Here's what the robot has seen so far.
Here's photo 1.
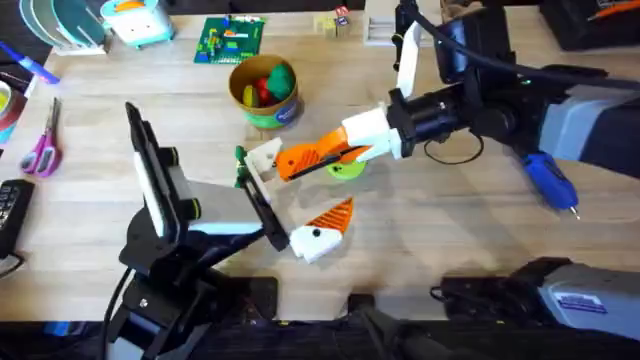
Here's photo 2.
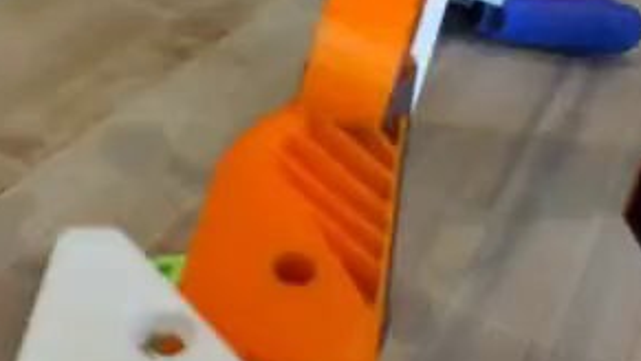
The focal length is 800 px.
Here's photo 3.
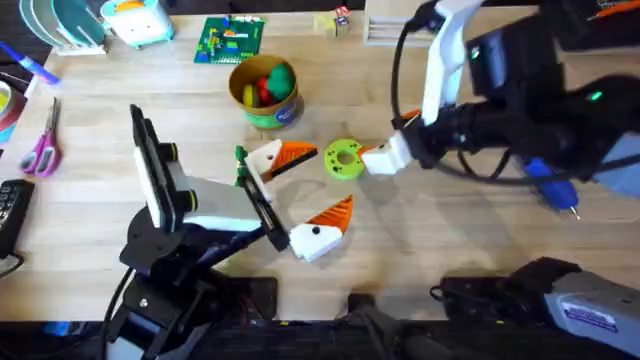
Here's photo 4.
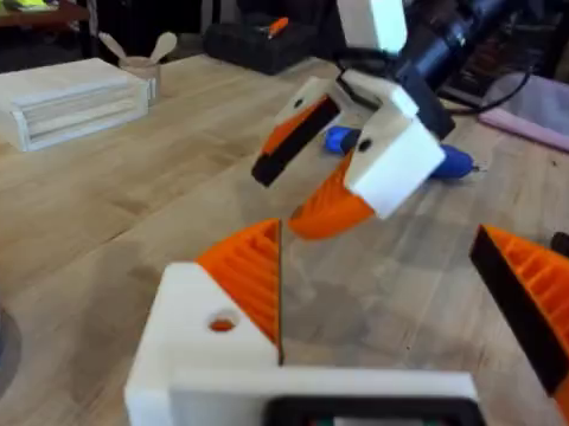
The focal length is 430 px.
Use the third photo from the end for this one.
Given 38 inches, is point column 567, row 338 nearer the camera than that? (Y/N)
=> Y
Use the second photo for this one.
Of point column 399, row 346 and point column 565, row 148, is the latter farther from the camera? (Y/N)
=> Y
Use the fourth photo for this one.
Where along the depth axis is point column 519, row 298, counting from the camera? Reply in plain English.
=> The distance between the lens and point column 519, row 298 is 5.6 inches.
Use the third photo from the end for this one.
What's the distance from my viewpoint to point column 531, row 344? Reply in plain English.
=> Point column 531, row 344 appears at a camera distance of 15.5 inches.
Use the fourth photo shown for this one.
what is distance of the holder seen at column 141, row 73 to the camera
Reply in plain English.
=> From where the picture was taken, the holder seen at column 141, row 73 is about 25.7 inches away.
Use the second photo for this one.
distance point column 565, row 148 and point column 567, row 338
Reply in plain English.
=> The direct distance between point column 565, row 148 and point column 567, row 338 works out to 6.5 inches.
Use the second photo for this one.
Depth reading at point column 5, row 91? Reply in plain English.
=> Looking through the camera, point column 5, row 91 is about 20.0 inches away.
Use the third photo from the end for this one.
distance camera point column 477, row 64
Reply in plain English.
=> The camera is separated from point column 477, row 64 by 23.8 inches.
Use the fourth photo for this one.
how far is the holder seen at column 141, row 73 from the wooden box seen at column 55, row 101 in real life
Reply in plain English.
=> The holder seen at column 141, row 73 lies at a distance from the wooden box seen at column 55, row 101 of about 6.0 inches.
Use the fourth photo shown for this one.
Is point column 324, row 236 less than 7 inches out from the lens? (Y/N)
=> N
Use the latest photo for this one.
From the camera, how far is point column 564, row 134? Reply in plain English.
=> Relative to the camera, point column 564, row 134 sits at a depth of 30.5 inches.
